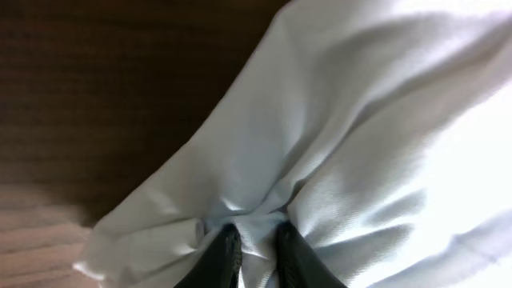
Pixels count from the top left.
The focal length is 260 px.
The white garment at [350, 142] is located 0.049 m from the end effector's fingertips.
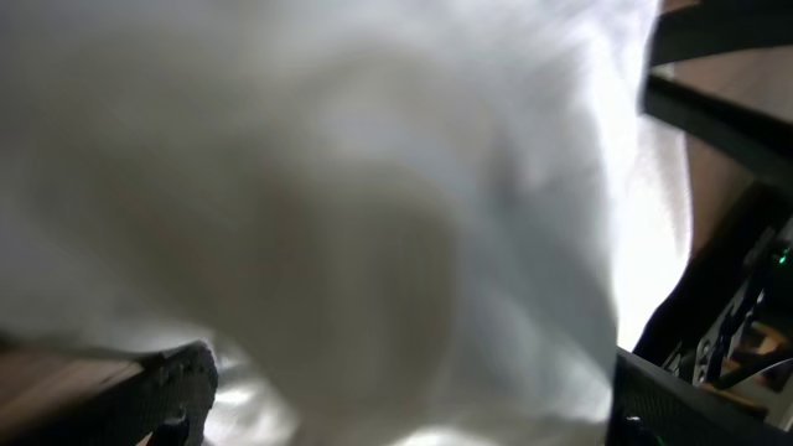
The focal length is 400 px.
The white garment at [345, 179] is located 0.051 m from the end effector's fingertips.
